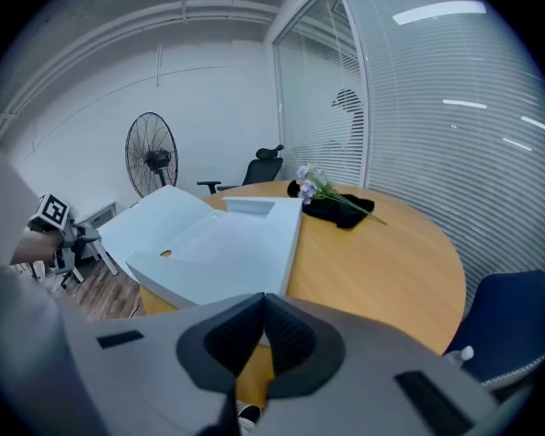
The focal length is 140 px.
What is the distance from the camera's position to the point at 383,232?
298mm

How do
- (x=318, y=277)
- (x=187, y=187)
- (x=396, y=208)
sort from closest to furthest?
1. (x=318, y=277)
2. (x=396, y=208)
3. (x=187, y=187)

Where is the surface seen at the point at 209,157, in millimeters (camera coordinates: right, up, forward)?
(-746, 721, 1476)

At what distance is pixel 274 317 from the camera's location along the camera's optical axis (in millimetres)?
84

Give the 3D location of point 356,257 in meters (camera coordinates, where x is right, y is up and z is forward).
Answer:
(0.157, -0.072, 0.230)

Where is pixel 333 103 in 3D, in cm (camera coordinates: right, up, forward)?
(42.0, 79.2, 75.7)

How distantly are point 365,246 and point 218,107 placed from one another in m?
1.890

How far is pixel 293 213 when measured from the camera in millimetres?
262

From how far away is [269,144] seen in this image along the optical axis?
157.8 cm

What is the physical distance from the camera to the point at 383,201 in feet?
1.685

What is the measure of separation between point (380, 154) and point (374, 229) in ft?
1.858

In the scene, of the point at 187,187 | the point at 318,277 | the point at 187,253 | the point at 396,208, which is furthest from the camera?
the point at 187,187

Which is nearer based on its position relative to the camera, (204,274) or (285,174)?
(204,274)

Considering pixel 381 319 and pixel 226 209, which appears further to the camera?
pixel 226 209

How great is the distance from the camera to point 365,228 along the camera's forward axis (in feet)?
1.044

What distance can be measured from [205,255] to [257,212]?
191 mm

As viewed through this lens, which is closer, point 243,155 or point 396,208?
point 396,208

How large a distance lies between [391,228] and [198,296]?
0.448 metres

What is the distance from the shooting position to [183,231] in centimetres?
33.3

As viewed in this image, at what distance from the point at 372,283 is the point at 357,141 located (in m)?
0.840

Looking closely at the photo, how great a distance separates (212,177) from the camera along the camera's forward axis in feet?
5.149

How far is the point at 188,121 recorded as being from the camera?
1.259m

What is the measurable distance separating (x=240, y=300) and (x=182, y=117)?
1.949 meters
